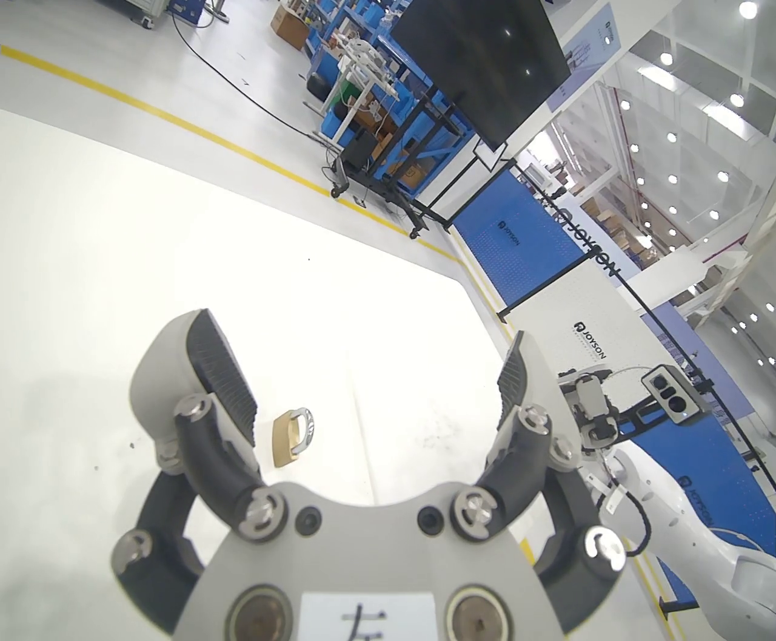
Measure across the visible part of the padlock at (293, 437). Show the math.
Physical size ≈ 4.4 cm
Edges: (293, 410), (293, 461)
Size in the image = 461 − 410 = 51 px
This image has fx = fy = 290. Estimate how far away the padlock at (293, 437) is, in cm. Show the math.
Distance from the camera = focal length × physical size ÷ size in the image = 290 × 4.4 ÷ 51 = 25.0 cm
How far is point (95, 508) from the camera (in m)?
0.17
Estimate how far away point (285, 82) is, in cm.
303.0
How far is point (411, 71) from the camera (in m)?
2.75
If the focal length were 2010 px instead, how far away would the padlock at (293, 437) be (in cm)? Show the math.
Distance from the camera = focal length × physical size ÷ size in the image = 2010 × 4.4 ÷ 51 = 173.4 cm
